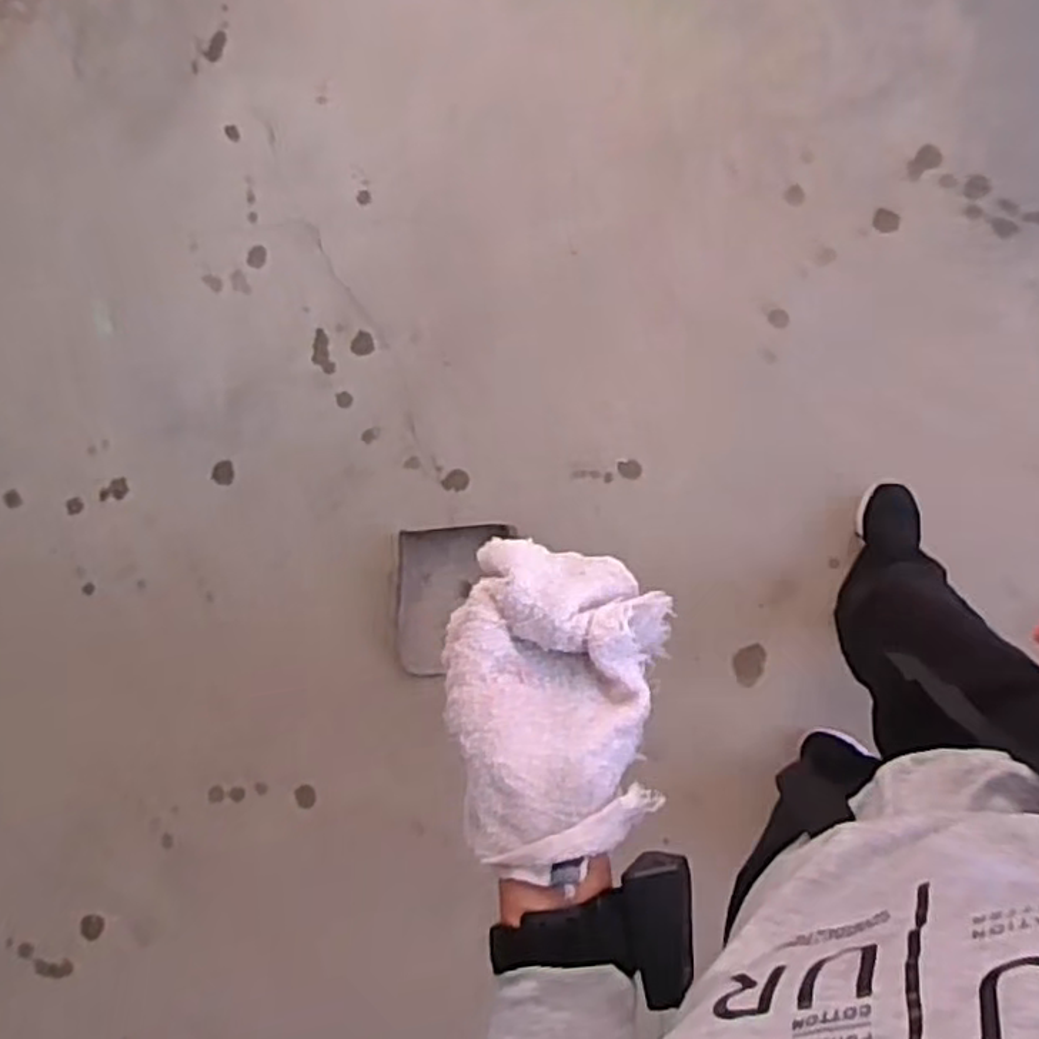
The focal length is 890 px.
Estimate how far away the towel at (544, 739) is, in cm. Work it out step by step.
Opposite edges: (564, 551), (544, 887)
Actual size ≈ 19.6 cm
Apparent size = sqrt((564 - 544)^2 + (887 - 551)^2) = 337 px
Distance = focal length * actual size / apparent size = 890 * 19.6 / 337 = 51.8 cm
